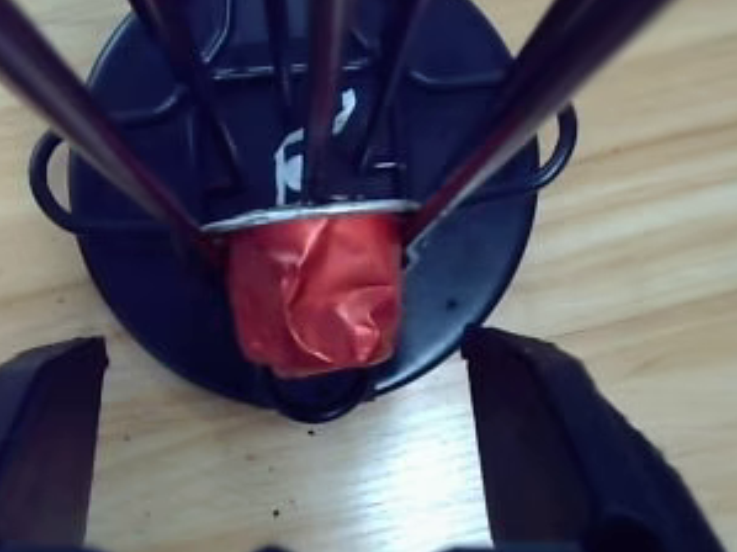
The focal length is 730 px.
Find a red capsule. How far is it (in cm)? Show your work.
Position in the image: (314, 294)
Opposite edges: (310, 210), (325, 374)
Size in the image = √((325 − 310)² + (374 − 210)²) = 165 px
Real size ≈ 2.8 cm
Depth = focal length × real size / size in the image = 730 × 2.8 / 165 = 12.4 cm
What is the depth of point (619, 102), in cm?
17.7
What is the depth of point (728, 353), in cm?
18.0
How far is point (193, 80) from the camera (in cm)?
16.4
